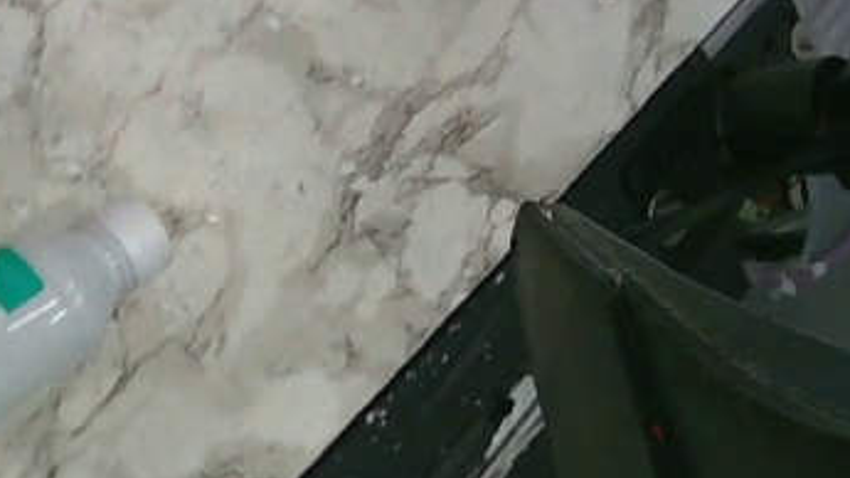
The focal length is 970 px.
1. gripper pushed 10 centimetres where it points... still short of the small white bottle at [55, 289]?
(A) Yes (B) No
B
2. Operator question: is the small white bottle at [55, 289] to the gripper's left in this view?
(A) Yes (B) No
A
